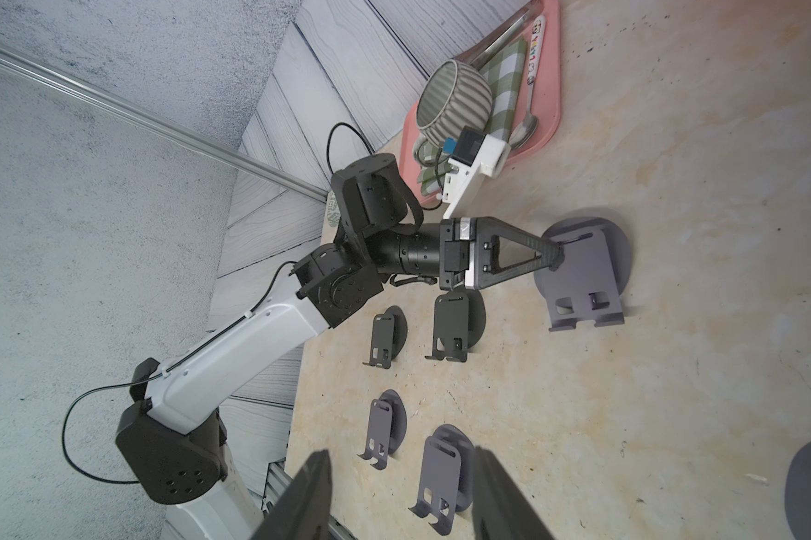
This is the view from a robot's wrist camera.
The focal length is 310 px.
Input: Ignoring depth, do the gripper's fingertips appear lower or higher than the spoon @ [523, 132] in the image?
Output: Lower.
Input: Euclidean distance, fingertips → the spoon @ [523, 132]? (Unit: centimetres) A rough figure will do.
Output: Approximately 39 centimetres.
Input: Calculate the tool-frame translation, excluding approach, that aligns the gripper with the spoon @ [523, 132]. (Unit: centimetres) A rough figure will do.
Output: Right 15 centimetres, then up 7 centimetres.
